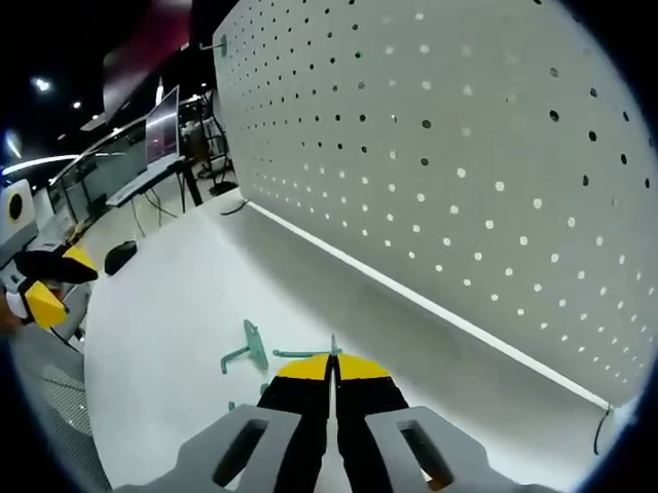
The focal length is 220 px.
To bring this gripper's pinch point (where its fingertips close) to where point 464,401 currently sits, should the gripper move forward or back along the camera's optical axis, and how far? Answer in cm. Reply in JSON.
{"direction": "back", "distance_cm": 1.7}

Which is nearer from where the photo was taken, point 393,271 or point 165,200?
point 393,271

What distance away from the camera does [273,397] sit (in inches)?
2.43

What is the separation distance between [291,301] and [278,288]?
0.083 ft

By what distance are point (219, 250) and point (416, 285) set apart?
0.869 ft

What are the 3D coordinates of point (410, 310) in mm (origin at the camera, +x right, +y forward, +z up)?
(71, 183, -52)

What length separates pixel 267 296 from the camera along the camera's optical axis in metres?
0.21

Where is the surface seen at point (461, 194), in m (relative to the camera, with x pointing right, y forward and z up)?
(0.080, 0.115, 0.037)

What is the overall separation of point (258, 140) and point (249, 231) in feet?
0.46

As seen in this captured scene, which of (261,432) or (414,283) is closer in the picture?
(261,432)

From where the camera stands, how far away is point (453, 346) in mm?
148

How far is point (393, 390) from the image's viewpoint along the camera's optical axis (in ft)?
0.22

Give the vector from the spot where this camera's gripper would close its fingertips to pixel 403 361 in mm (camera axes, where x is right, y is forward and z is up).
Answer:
(44, 20, -28)

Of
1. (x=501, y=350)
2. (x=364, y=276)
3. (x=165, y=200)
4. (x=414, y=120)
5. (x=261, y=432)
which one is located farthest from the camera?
(x=165, y=200)

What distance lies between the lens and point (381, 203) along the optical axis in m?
0.17

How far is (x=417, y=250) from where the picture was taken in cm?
16.4

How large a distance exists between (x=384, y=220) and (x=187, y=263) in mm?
277

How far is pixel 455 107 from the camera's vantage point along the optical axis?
0.09m

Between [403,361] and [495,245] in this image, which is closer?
[495,245]

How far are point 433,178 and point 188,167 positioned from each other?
29.05 inches

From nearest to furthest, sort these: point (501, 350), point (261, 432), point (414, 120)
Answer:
point (261, 432) → point (414, 120) → point (501, 350)

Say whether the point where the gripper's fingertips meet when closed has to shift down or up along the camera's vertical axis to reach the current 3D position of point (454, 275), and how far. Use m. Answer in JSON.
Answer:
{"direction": "up", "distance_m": 0.038}

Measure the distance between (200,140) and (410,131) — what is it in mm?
4124

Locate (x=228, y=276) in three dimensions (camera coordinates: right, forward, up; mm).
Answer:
(-125, 241, -28)

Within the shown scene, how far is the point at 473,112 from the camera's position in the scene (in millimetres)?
81

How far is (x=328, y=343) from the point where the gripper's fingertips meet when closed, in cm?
4.6

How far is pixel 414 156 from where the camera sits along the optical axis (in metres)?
0.12
